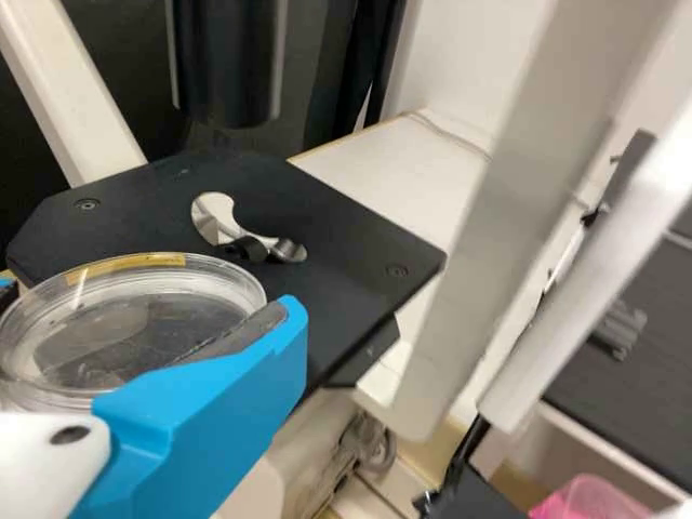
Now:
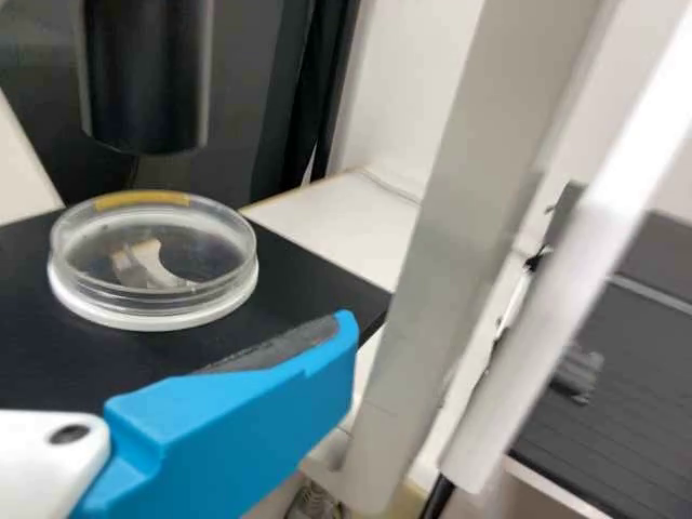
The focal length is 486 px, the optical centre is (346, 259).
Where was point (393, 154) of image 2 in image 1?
[449, 97]
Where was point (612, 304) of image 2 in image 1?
[663, 263]
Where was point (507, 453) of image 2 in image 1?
[541, 399]
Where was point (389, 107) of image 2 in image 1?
[448, 47]
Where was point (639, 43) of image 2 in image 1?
out of view
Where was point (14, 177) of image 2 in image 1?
[104, 135]
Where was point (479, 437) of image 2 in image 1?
[515, 384]
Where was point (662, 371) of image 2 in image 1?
out of view
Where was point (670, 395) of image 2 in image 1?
out of view
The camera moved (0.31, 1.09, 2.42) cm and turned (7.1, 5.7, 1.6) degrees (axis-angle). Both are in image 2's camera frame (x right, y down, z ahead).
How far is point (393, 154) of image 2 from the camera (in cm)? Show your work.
Same point in image 1: (449, 97)
Lens distortion: small
Corrected for the turn = (449, 97) rotated by (-7.1, -5.7, -1.6) degrees = (393, 162)
Parallax in y = 162 - 154 = 8 px, too small to triangulate
Estimated depth ≈ 92.3 cm
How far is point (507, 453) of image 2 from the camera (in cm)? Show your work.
Same point in image 1: (541, 399)
Lens distortion: small
Corrected for the turn = (541, 399) rotated by (-7.1, -5.7, -1.6) degrees = (499, 456)
Parallax in x = 499 - 507 = -8 px, too small to triangulate
Estimated depth ≈ 23.0 cm
